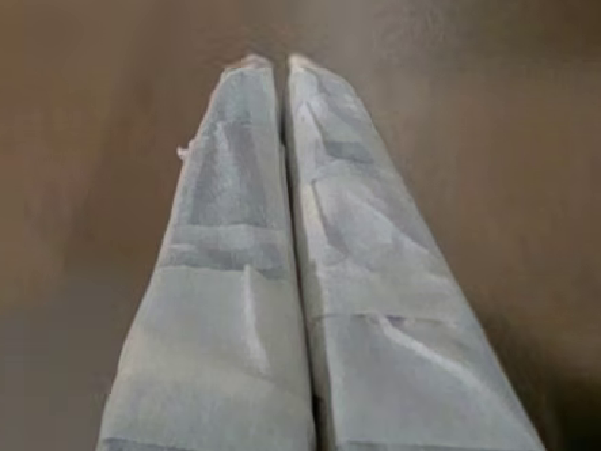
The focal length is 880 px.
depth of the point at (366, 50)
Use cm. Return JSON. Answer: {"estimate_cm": 99.7}
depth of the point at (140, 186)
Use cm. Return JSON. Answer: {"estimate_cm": 114.5}
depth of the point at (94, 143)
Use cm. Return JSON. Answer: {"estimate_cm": 116.0}
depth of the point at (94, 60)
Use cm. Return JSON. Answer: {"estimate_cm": 113.4}
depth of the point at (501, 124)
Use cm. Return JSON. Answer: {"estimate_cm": 96.1}
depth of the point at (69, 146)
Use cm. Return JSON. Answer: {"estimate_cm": 117.5}
